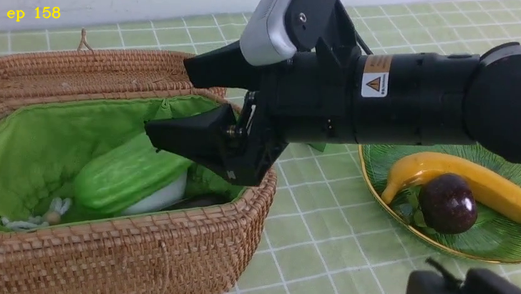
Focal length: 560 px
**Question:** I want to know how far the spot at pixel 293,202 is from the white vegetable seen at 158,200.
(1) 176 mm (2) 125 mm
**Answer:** (1) 176 mm

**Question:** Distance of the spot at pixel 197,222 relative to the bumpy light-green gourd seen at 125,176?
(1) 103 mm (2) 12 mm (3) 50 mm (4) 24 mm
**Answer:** (1) 103 mm

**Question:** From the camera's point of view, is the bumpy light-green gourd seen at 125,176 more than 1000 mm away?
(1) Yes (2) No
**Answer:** (2) No

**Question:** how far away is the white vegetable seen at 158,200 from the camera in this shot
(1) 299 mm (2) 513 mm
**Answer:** (2) 513 mm

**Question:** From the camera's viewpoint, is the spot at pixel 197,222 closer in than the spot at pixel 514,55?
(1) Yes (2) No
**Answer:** (2) No

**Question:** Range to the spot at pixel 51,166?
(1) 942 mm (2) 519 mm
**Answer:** (2) 519 mm

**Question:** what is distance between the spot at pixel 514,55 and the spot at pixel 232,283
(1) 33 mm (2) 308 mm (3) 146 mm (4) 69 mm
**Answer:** (2) 308 mm

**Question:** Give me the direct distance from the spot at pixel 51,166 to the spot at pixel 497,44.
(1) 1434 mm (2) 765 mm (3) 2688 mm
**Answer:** (2) 765 mm

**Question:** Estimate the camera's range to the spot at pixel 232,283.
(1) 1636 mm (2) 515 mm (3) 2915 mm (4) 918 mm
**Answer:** (2) 515 mm

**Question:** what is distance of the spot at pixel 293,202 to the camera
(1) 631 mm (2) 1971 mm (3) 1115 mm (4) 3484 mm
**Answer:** (1) 631 mm

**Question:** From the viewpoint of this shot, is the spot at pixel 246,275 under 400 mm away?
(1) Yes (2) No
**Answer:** (2) No

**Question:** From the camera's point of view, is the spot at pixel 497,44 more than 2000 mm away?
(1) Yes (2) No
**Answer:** (2) No

